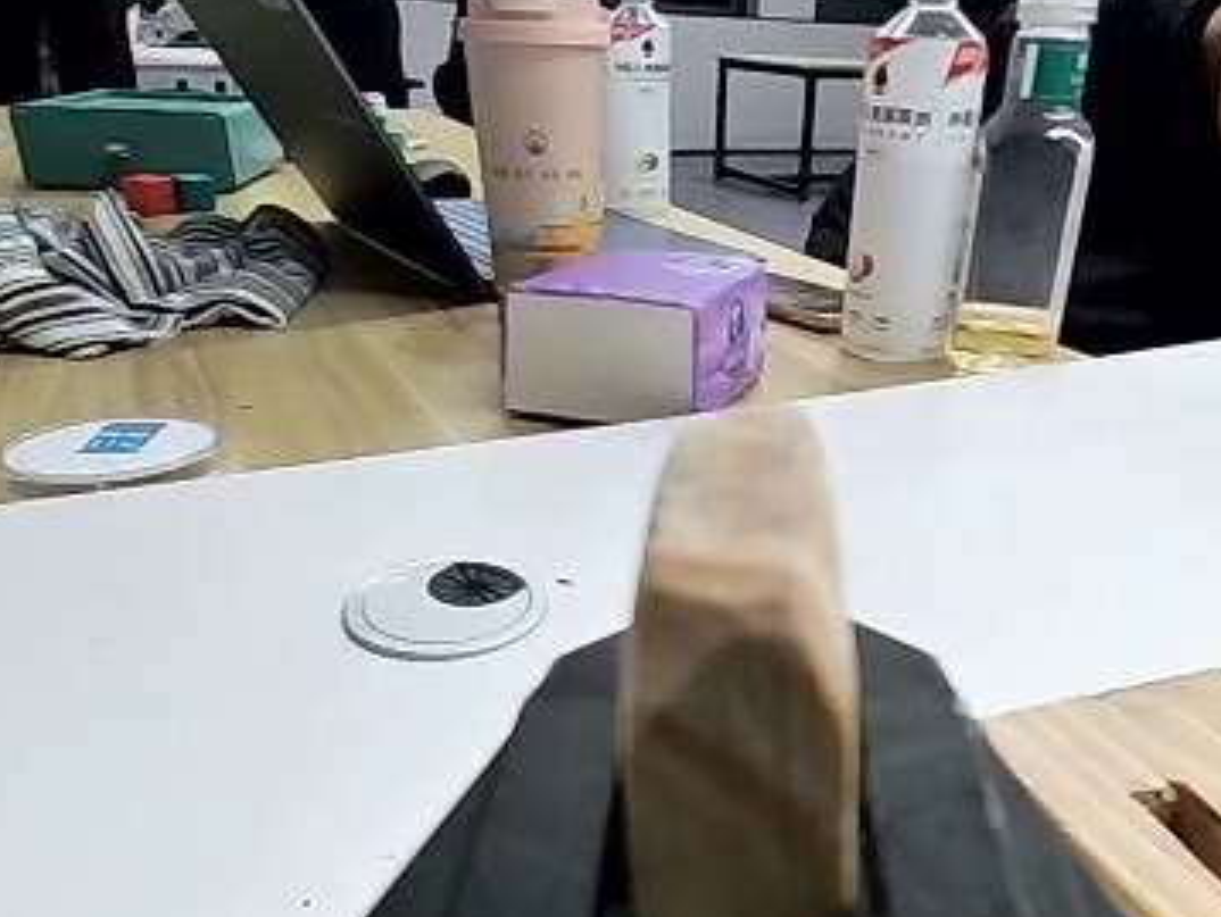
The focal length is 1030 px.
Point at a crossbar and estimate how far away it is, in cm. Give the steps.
Pixel: (731, 676)
Endpoints: (629, 850), (857, 850)
Size in the image = 857 − 629 = 228 px
True size ≈ 1.4 cm
Distance from the camera = focal length × true size / size in the image = 1030 × 1.4 / 228 = 6.3 cm
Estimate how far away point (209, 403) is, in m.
0.441
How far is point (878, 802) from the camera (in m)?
0.065
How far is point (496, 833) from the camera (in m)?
0.064
